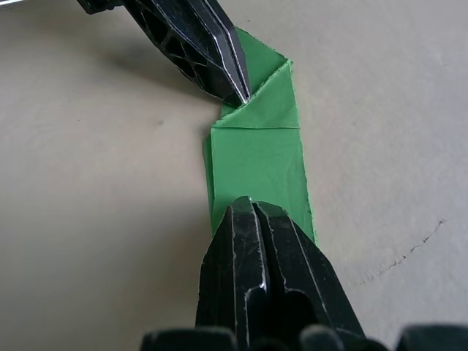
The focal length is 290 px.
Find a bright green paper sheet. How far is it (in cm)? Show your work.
Pixel: (254, 157)
Opposite edges: (205, 145), (299, 132)
Span in the image = √((299 - 205)² + (145 - 132)²) = 95 px
Physical span ≈ 3.9 cm
Distance from the camera = focal length × physical span / span in the image = 290 × 3.9 / 95 = 11.9 cm
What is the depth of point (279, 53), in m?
0.137
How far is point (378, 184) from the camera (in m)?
0.112
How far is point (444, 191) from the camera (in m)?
0.111
